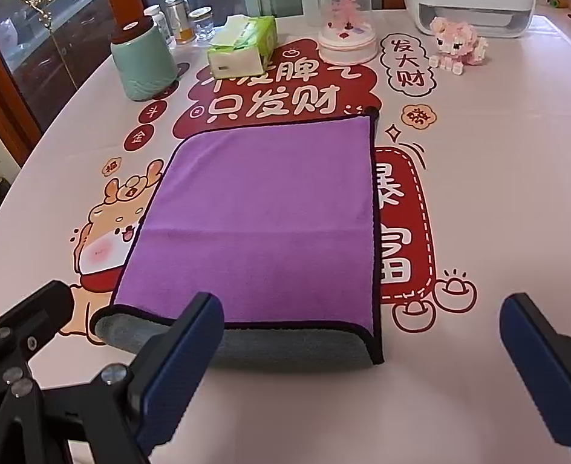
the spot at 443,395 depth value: 27.1 centimeters
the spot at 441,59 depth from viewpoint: 52.2 centimeters
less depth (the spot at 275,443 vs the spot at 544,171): the spot at 275,443
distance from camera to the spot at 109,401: 7.6 centimeters
